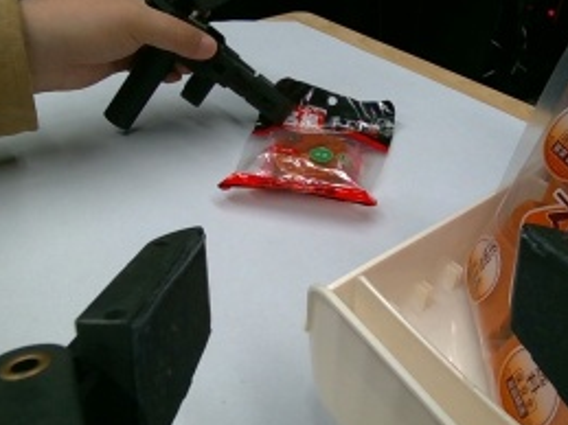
<question>depth from camera for the surface at 336,191
Measure in mm. Just the number.</question>
<answer>328</answer>
<question>Which is nearer to us in this shot, the surface at 512,77 or the surface at 211,123?</question>
<answer>surface at 211,123</answer>
<question>What's the z-distance of the surface at 474,36 from the camera in mm? Just the number.</question>
<answer>1598</answer>
<question>I'm checking: the surface at 437,360 further than 290 mm from the camera? (Y/N)</question>
<answer>N</answer>
<question>How far is the surface at 516,58 from me, looking through this camera in mm? Just the number.</question>
<answer>1775</answer>
<question>The surface at 485,185 — depth in mm? Just the number.</question>
<answer>357</answer>
<question>Measure the straight-line distance from the surface at 211,123 to the surface at 516,58. Measure in mm. Just the number.</question>
<answer>1727</answer>
